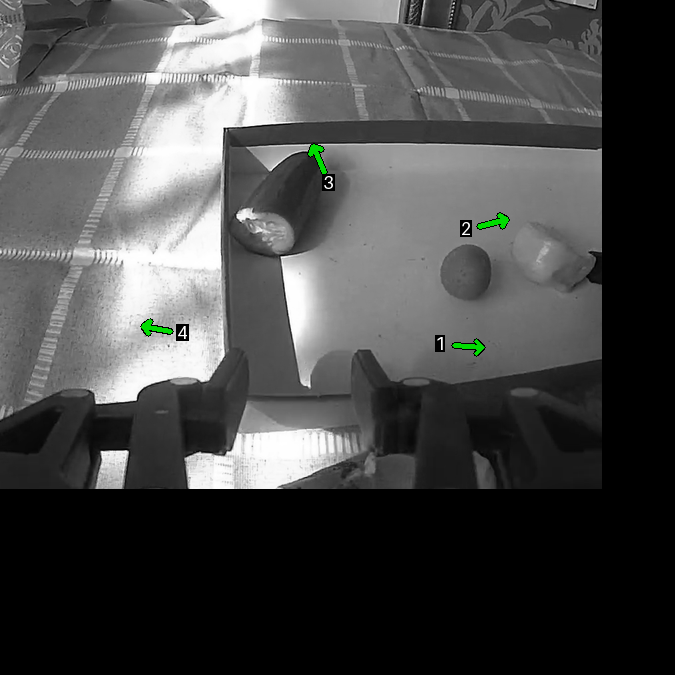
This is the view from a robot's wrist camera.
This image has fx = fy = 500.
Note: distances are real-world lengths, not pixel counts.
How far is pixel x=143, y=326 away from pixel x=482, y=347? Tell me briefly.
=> About 7in, straight-line.
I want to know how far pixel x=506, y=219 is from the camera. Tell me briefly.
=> Roughly 12in.
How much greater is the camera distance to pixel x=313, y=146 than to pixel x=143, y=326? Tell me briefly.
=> 3in more distance.
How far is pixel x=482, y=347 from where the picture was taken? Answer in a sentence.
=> That's 9in.
